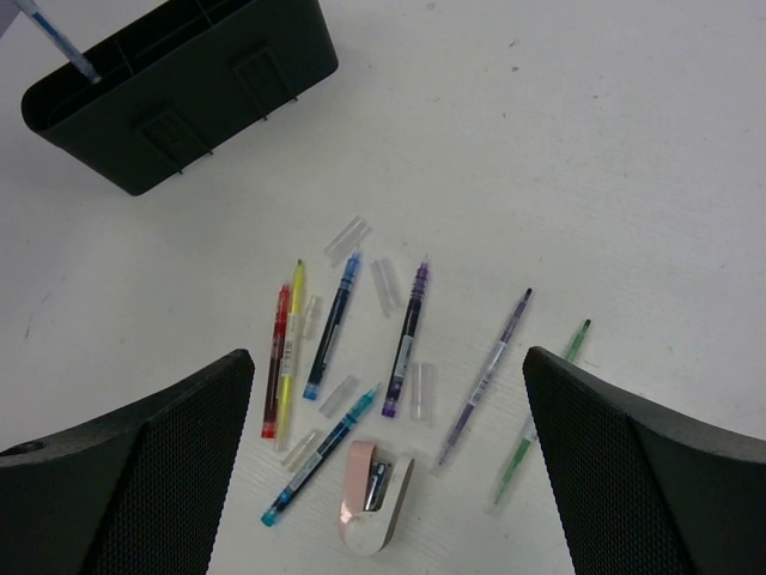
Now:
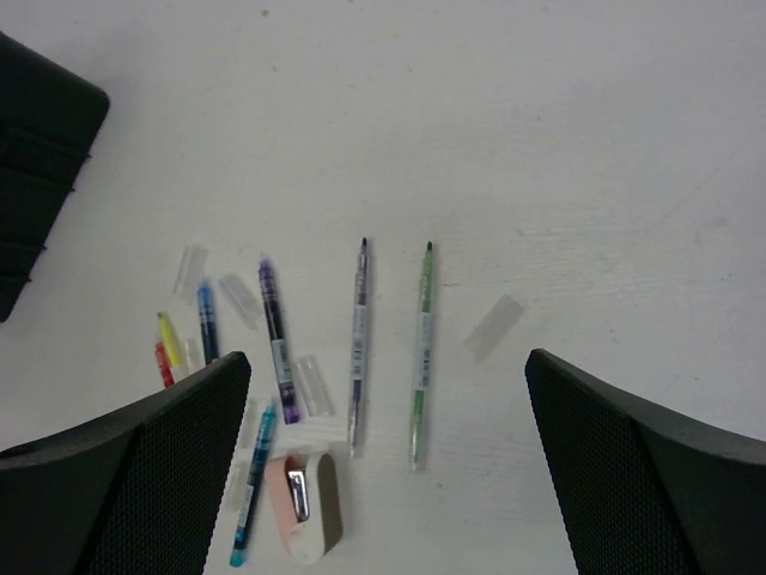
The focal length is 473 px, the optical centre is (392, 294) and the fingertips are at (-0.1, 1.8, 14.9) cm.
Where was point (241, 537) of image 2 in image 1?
[286, 498]
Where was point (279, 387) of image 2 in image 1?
[391, 378]
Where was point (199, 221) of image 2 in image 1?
[376, 200]
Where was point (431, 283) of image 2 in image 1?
[575, 355]
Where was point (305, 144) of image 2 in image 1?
[506, 186]
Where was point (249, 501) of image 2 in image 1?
[312, 468]
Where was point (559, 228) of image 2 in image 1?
[707, 362]
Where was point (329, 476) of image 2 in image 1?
[407, 480]
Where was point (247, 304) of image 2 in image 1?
[392, 292]
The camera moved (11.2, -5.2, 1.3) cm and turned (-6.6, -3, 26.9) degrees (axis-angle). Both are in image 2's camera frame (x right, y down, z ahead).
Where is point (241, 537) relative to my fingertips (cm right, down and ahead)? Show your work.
Same point in image 1: (286, 498)
Lens distortion: small
Corrected for the turn = (286, 498) rotated by (6.6, 3, -26.9) degrees = (401, 456)
Shift in x = 401 − 241 = 160 px
Pixels from centre = 401 − 392 = 9 px
Depth = (focal length × move right − pixels from centre × move ahead) ÷ shift = (473 × 11.2 − 9 × 1.3) ÷ 160 = (5297.6 − 11.7) ÷ 160 = 5285.9 ÷ 160 = 33.0 cm
Right of the camera ≈ -10.7 cm
Down from the camera ≈ 17.1 cm
Offset = (right, down, depth) − fingertips = (-10.7, 17.1, 33.0) − (-0.1, 1.8, 14.9) = (-10.6, 15.3, 18.1) cm
If I closed now, would that point be between the fingertips? no
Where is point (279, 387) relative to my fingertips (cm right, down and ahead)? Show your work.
Same point in image 1: (391, 378)
Lens distortion: small
Corrected for the turn = (391, 378) rotated by (6.6, 3, -26.9) degrees = (440, 311)
Shift in x = 440 − 279 = 161 px
Pixels from centre = 440 − 392 = 48 px
Depth = (focal length × move right − pixels from centre × move ahead) ÷ shift = (473 × 11.2 − 48 × 1.3) ÷ 161 = (5297.6 − 62.4) ÷ 161 = 5235.2 ÷ 161 = 32.5 cm
Right of the camera = (x − centre x) × depth ÷ focal length = (279 − 392) × 32.5 ÷ 473 = -7.8 cm
Down from the camera = (y − centre y) × depth ÷ focal length = (387 − 294) × 32.5 ÷ 473 = 6.4 cm
Offset = (right, down, depth) − fingertips = (-7.8, 6.4, 32.5) − (-0.1, 1.8, 14.9) = (-7.7, 4.6, 17.6) cm
If I closed now, would that point be between the fingertips? no
